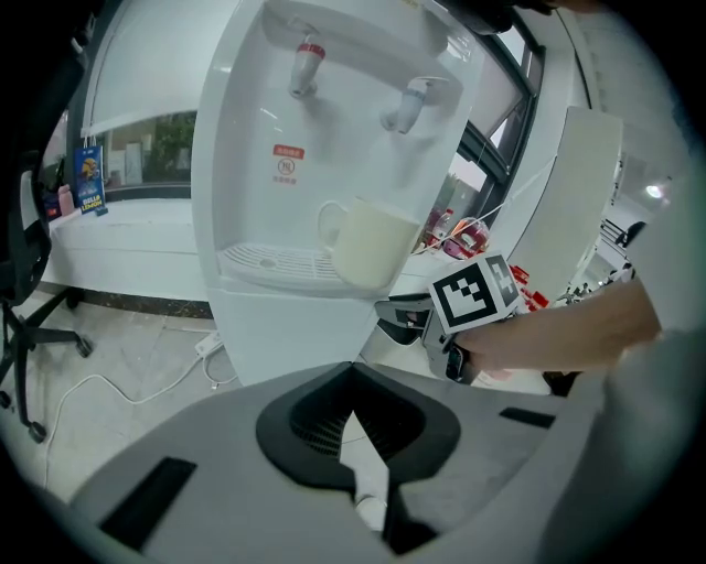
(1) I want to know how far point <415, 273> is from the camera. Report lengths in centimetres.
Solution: 73.2 cm from the camera.
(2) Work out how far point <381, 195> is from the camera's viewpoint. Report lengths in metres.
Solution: Approximately 0.208 m.
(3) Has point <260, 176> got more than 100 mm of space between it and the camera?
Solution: yes
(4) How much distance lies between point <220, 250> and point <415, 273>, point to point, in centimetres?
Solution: 71.9 cm or so.
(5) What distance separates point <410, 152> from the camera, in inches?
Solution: Its depth is about 7.2 in.
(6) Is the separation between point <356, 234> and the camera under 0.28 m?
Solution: yes
